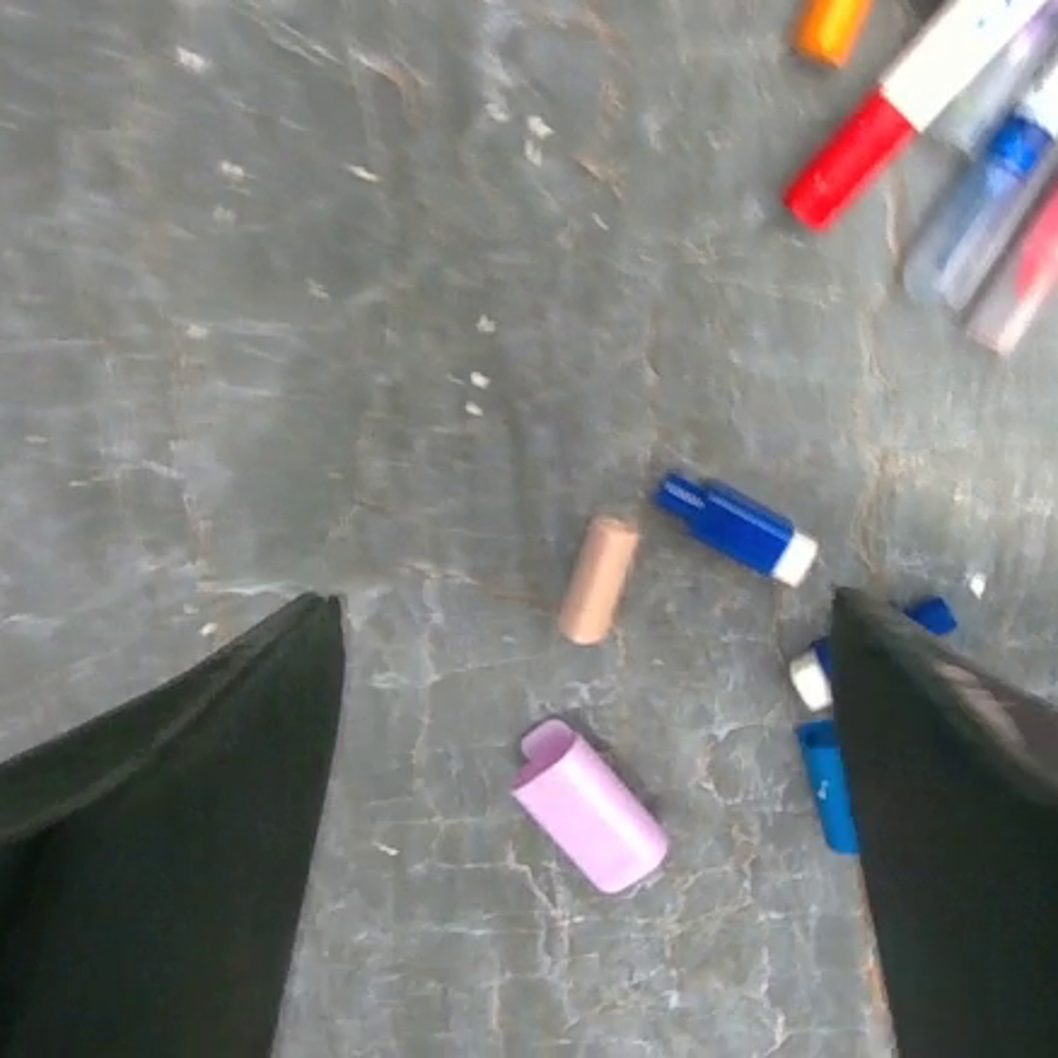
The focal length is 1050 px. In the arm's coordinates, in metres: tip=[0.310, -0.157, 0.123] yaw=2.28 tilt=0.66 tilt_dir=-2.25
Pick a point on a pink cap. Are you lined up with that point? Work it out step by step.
Pink cap: pixel (568, 791)
Spot straight below the gripper: (652, 453)
Gap right in the image ~ -0.020 m
Gap up in the image ~ -0.083 m
Image right, in the arm's axes = (cos(yaw), sin(yaw)) = (cos(2.28), sin(2.28)) = (-0.651, 0.759)
Image up, in the arm's axes = (-sin(yaw), cos(yaw)) = (-0.759, -0.651)
Move = gap right * image right + gap up * image up = -0.020 * (-0.651, 0.759) + (-0.083) * (-0.759, -0.651) = (0.076, 0.039) m
Target = tip + move = (0.310, -0.157) + (0.076, 0.039) = (0.386, -0.118) m
Length of the move = sqrt(0.076**2 + 0.039**2) = 0.085 m
Lined up (within 0.02 m)? 0.085 >= 0.02, so no
